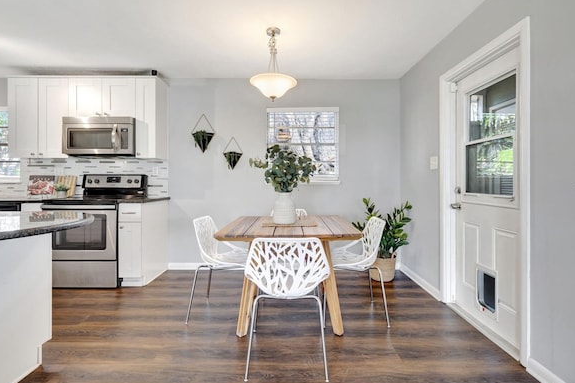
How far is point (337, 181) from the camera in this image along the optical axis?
3.90 meters

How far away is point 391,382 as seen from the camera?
1.70 m

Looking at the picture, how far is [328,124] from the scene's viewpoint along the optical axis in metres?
3.91

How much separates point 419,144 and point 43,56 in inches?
156

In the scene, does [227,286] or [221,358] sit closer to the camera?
[221,358]

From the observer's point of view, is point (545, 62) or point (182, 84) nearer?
point (545, 62)

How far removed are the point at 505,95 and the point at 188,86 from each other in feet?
10.8

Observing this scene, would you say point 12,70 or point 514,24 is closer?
point 514,24

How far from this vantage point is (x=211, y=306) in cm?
274

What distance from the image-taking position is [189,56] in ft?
10.6

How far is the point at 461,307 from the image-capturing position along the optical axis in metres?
2.62

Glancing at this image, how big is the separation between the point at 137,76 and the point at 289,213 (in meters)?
2.47

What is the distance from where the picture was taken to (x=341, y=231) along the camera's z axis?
208 cm

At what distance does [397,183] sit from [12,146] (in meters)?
4.45

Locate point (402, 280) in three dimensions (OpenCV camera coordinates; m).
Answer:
(1.26, 0.97, 3.49)

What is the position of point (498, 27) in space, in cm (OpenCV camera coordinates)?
(137, -107, 204)

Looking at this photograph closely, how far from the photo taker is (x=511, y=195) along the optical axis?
2.02 meters

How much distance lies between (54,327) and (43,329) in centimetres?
66

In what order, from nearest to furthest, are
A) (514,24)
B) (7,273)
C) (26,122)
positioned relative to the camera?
1. (7,273)
2. (514,24)
3. (26,122)

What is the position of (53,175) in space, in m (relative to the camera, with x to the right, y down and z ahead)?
(-2.81, -0.19, 3.87)

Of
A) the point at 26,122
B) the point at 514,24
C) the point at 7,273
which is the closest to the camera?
the point at 7,273

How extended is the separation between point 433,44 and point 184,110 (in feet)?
9.24

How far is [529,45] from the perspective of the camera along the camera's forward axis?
1749 mm
